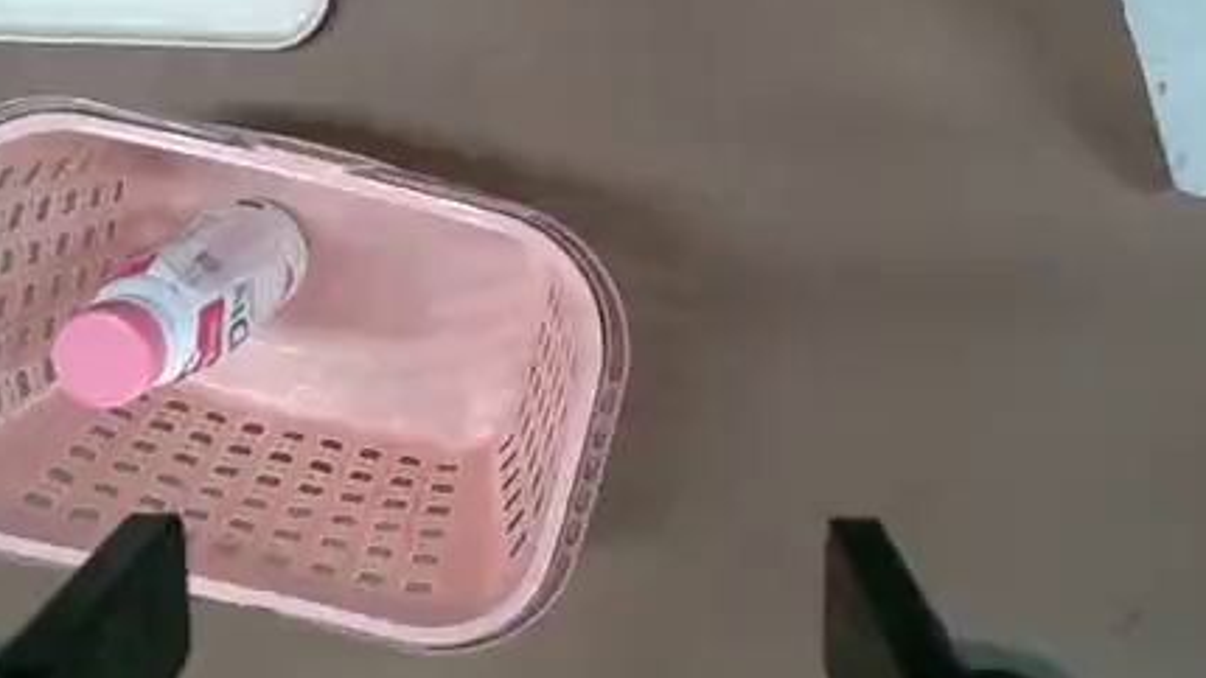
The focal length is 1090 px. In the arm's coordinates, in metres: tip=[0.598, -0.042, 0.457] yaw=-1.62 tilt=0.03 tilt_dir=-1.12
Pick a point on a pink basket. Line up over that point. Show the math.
Pink basket: pixel (262, 528)
Going straight down, the gripper lands at: (546, 224)
Gap right in the image ≈ -0.137 m
Gap up in the image ≈ -0.152 m
Image right, in the arm's axes = (cos(yaw), sin(yaw)) = (cos(-1.62), sin(-1.62)) = (-0.049, -0.999)
Image up, in the arm's axes = (-sin(yaw), cos(yaw)) = (0.999, -0.049)
Move = gap right * image right + gap up * image up = -0.137 * (-0.049, -0.999) + (-0.152) * (0.999, -0.049) = (-0.145, 0.144) m
New position = tip + move = (0.598, -0.042) + (-0.145, 0.144) = (0.453, 0.102) m
Distance to move = sqrt((-0.145)^2 + 0.144^2) = 0.204 m
Lined up already (within 0.02 m)? 0.204 >= 0.02, so no
